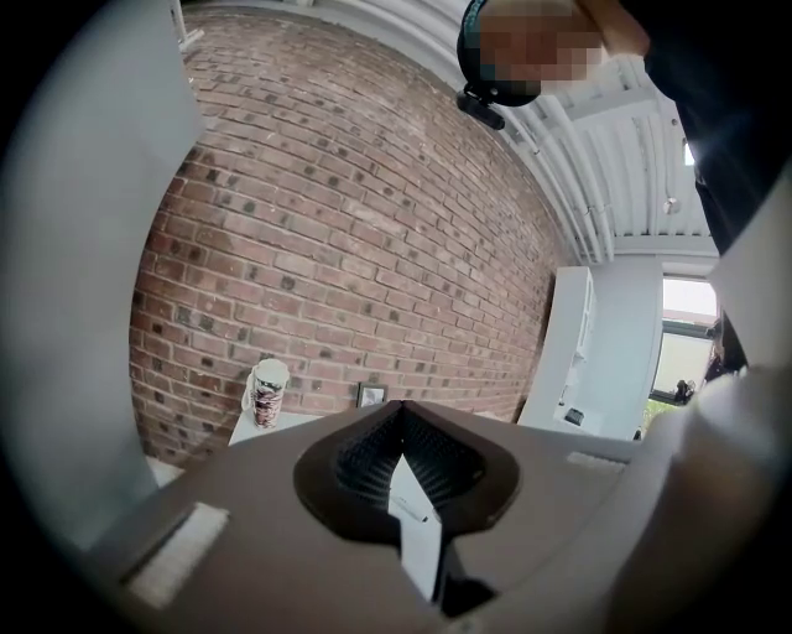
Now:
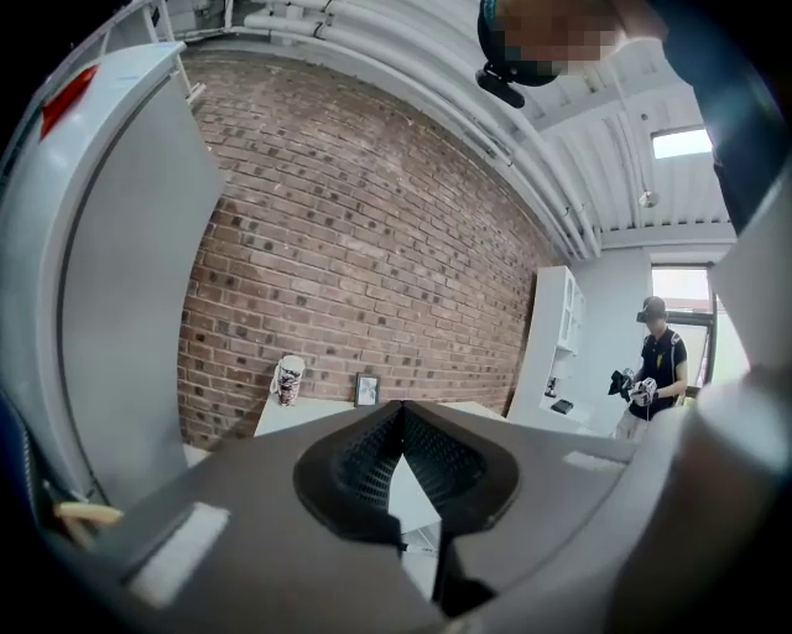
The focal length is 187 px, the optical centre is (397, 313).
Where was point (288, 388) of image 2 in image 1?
[266, 405]
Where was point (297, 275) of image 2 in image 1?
[285, 248]
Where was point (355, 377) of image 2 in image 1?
[357, 387]
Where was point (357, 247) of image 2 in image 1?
[367, 217]
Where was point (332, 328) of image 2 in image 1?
[328, 323]
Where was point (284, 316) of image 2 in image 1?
[263, 304]
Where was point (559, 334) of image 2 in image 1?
[578, 340]
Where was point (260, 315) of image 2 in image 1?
[231, 300]
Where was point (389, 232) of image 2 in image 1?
[408, 203]
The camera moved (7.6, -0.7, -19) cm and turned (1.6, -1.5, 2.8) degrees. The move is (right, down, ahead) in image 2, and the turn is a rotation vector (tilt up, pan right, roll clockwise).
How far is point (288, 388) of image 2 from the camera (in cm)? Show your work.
Same point in image 1: (266, 405)
Lens distortion: too large to triangulate
Depth by eye ~ 56.9 cm
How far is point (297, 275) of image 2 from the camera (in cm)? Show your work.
Same point in image 1: (285, 248)
Lens distortion: too large to triangulate
Depth by eye ~ 66.0 cm
